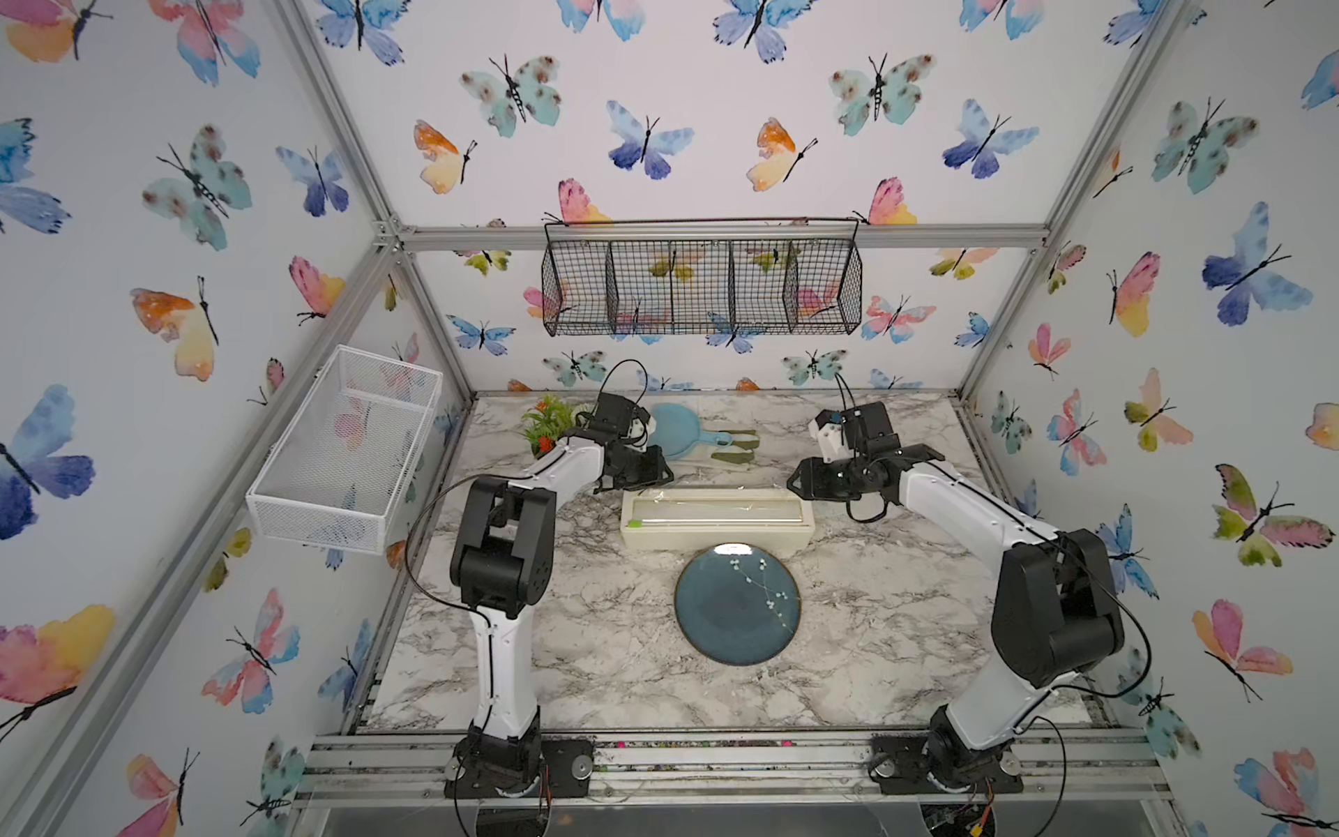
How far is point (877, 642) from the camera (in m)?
0.87
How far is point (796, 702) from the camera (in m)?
0.81
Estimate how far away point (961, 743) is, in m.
0.64
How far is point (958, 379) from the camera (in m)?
1.24
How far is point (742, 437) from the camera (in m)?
1.14
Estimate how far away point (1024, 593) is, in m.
0.47
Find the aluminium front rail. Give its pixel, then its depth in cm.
(1124, 766), 76.2 cm
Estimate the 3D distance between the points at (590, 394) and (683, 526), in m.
0.47
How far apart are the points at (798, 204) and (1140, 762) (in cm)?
101.4
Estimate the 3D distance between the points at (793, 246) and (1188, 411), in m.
0.64
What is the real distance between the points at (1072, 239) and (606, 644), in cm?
107.0
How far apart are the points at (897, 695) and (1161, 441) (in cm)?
53.3
